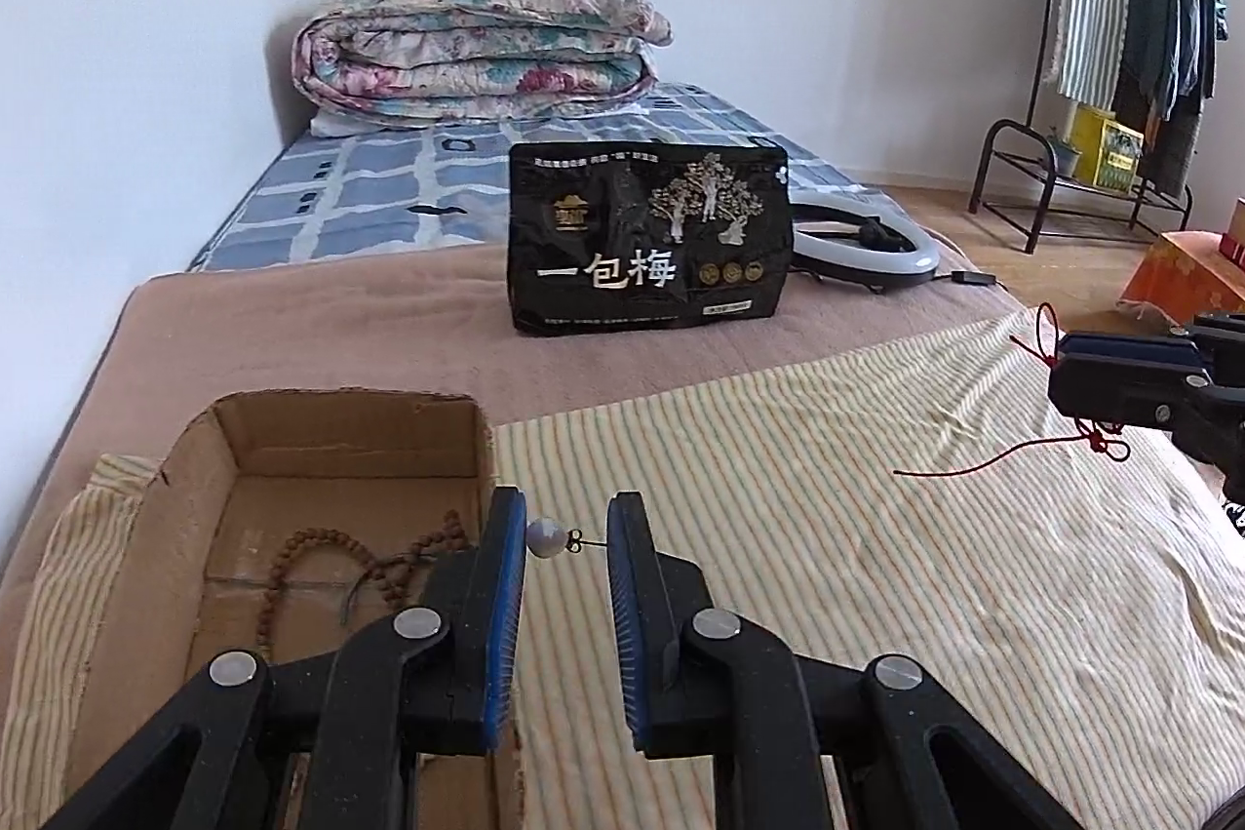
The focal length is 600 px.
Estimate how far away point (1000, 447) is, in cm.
36.6
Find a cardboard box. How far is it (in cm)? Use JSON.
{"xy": [355, 415], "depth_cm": 31.7}
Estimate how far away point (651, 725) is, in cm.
6.5
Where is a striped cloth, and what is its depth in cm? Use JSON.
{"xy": [852, 522], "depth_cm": 32.3}
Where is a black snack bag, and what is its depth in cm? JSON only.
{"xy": [642, 239], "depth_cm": 46.5}
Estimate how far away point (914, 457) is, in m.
0.36
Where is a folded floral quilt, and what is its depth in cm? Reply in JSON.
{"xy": [477, 44], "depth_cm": 103.0}
